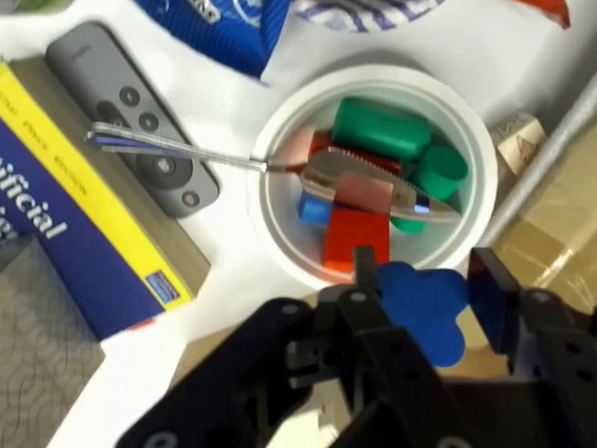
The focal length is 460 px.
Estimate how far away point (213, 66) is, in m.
0.30
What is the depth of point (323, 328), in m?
0.12
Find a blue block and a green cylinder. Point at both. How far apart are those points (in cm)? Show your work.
Blue block: at (313, 207), depth ≈ 30.8 cm
Green cylinder: at (372, 129), depth ≈ 28.6 cm
Offset across the image ≈ 6.1 cm
Depth offset = 30.8 − 28.6 = 2.2 cm
Straight-line distance = √(offset across the image² + depth offset²) = √(6.1² + 2.2²) = 6.5 cm
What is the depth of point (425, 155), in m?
0.29
